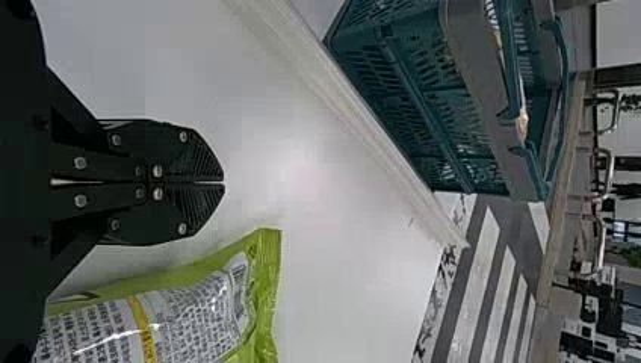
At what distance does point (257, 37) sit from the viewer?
27.4 cm

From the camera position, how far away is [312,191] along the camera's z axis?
0.331 metres

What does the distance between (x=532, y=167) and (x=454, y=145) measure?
0.085m

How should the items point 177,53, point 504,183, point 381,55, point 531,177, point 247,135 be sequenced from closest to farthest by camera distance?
point 177,53, point 247,135, point 381,55, point 531,177, point 504,183

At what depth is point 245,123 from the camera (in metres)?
0.271

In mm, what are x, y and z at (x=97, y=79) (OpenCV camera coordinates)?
(-137, -61, 196)

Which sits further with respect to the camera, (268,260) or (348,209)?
(348,209)

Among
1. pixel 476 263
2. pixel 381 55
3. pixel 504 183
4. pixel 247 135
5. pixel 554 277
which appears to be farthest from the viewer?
pixel 554 277

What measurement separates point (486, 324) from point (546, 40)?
362.3 cm

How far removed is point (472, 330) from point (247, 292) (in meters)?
3.407

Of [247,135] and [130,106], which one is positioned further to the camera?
[247,135]

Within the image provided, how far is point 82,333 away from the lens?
0.509 ft

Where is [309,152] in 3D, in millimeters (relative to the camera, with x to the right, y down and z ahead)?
(-16, -28, 324)

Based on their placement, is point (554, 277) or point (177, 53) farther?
point (554, 277)

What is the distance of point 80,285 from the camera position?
19.5cm

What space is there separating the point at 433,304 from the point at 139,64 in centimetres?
252.5

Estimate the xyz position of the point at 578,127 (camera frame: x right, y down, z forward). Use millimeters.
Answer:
(5202, -1077, 6703)

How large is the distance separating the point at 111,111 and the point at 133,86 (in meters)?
0.021

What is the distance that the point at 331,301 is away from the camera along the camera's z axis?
36.3 centimetres

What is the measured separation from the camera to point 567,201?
5.982 meters

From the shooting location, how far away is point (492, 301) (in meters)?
3.438

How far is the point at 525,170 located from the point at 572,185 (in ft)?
24.579

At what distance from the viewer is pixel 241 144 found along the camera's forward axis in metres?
0.269
